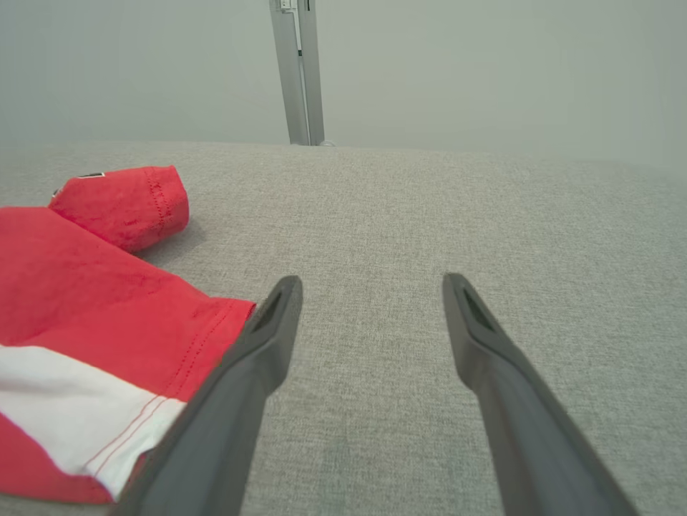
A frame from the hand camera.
Q1. If I'm looking through this camera, how far away is the garment at (45, 286) in inches? Number only.
A1. 7.3

Q2. Answer this for the image: pixel (431, 30) closer to the camera than pixel (373, 181)? Answer yes or no.
A2. no

Q3. Any idea how far pixel (373, 181) is from the garment at (45, 286) in inches? Number only.
A3. 9.6

Q4. Depth to pixel (600, 206), please. [inches] Number only.
A4. 11.2

Q5. How far from the camera would you say pixel (218, 120) is in inches? Number only.
A5. 28.6

Q6. Please tell me the depth of pixel (43, 398) as seen from the camera. [inches] Number only.
A6. 6.2

Q7. need distance pixel (21, 241) to pixel (431, 30)
[inches] Number only.
A7. 24.9

Q8. How far away from the viewer does pixel (21, 241) sit in inches? Number only.
A8. 7.6

